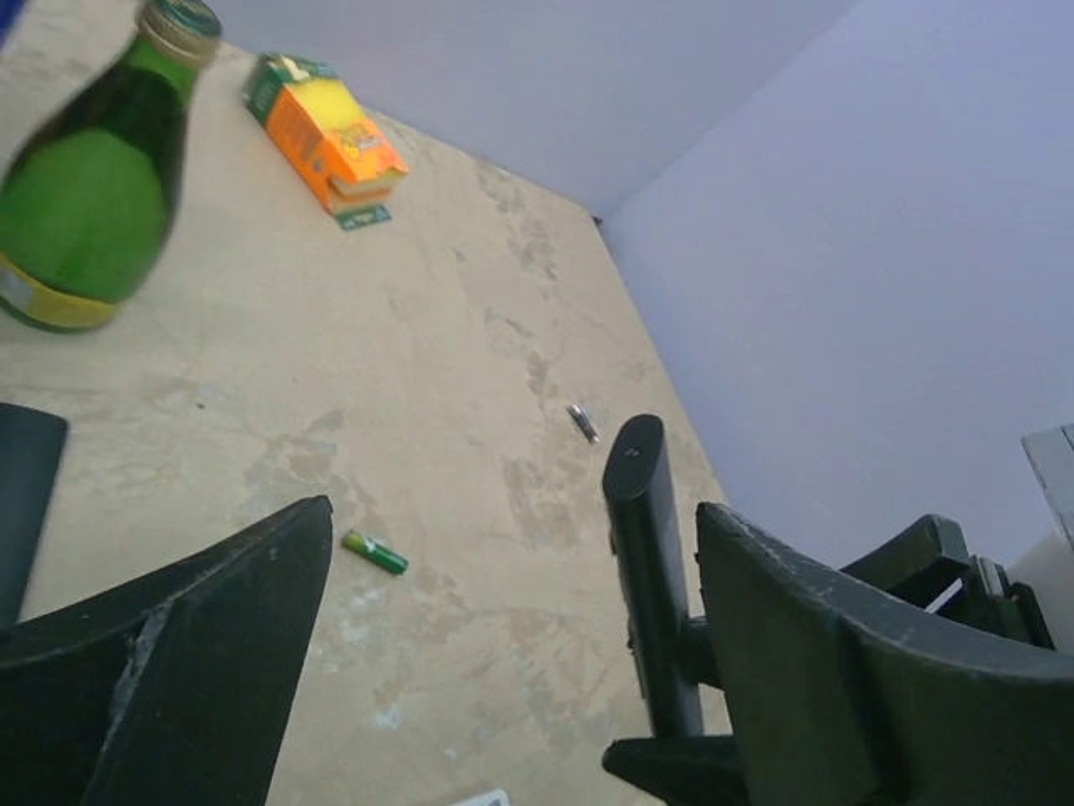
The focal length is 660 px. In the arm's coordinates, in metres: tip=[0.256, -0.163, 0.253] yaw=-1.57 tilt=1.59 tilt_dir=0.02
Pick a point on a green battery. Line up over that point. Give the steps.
Green battery: pixel (356, 541)
Spot straight below the gripper: (134, 755)
Error right in the picture ≈ 0.073 m
Error up in the picture ≈ 0.132 m
Picture right, in the arm's axes = (cos(yaw), sin(yaw)) = (cos(-1.57), sin(-1.57)) = (0.001, -1.000)
Picture up, in the arm's axes = (-sin(yaw), cos(yaw)) = (1.000, 0.001)
Move = error right × picture right + error up × picture up = 0.073 × (0.001, -1.000) + 0.132 × (1.000, 0.001) = (0.132, -0.073) m
Target = tip + move = (0.256, -0.163) + (0.132, -0.073) = (0.388, -0.236) m
Distance to move = √(0.132² + (-0.073)²) = 0.151 m
Lined up before moving (within 0.02 m)? 0.151 ≥ 0.02, so no
